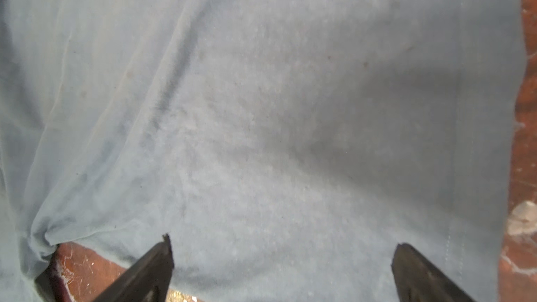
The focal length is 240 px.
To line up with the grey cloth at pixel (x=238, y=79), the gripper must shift left.
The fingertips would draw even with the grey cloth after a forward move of ninety-two millimetres.
